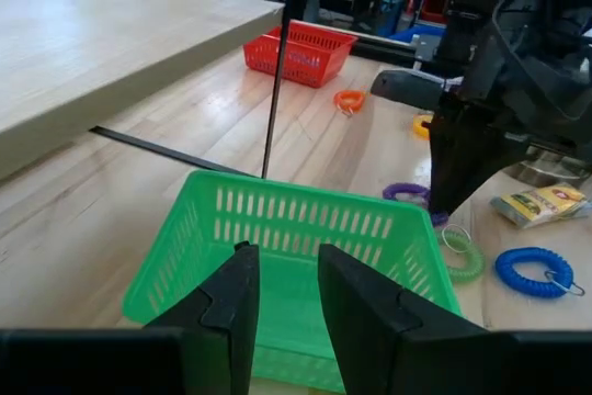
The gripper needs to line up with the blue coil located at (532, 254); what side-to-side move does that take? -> right: 20.7 cm
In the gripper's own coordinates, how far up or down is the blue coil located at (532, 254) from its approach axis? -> down: 7.9 cm
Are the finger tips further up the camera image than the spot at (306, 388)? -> yes
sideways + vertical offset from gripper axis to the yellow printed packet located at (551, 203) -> right: 25.1 cm; down: 5.4 cm
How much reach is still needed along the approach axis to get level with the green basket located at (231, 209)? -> 13.1 cm
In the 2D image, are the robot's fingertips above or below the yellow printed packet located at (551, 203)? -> below
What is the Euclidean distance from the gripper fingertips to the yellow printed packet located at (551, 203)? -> 32.4 cm
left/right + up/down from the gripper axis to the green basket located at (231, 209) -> left: 2.9 cm; down: 3.3 cm
